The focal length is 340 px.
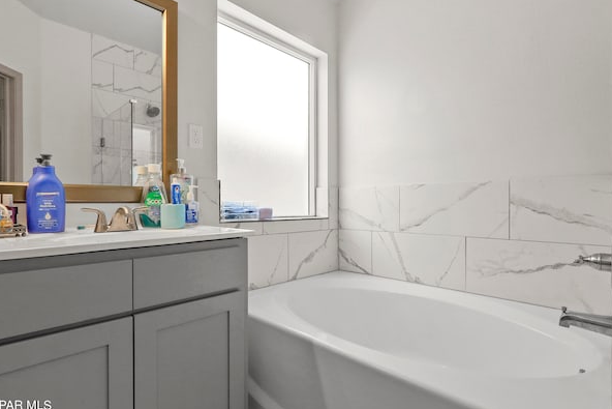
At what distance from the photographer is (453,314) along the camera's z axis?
1.55 meters

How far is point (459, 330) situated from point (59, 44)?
1977 millimetres

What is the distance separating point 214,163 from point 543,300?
164cm

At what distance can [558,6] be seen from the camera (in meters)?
1.42

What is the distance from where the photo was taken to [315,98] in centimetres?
233

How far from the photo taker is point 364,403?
3.24 feet

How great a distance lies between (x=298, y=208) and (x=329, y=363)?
4.29ft

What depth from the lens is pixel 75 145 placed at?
124 cm

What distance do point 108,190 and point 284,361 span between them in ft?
3.08

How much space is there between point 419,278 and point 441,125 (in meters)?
0.84

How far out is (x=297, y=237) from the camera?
6.70 feet

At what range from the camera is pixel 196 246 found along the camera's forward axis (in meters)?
1.06

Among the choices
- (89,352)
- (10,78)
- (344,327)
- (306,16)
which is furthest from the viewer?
(306,16)

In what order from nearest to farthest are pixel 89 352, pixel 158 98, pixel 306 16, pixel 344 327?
1. pixel 89 352
2. pixel 158 98
3. pixel 344 327
4. pixel 306 16

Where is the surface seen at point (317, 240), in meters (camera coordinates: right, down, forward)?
(0.08, 0.23, 2.17)

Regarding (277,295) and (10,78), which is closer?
(10,78)

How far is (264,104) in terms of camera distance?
211cm

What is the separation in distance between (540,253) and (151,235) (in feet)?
5.18

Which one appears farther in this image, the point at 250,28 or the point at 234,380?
the point at 250,28

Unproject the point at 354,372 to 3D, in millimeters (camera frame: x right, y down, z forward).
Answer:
(146, 506, 1015)

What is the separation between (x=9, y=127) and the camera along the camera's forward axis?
110 centimetres

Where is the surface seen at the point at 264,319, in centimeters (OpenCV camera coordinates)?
(-17, 46, 135)

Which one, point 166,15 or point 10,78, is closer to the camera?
point 10,78
